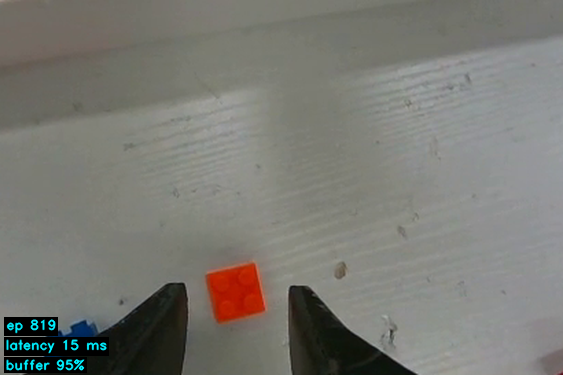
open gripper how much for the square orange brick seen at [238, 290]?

about 0.016 m

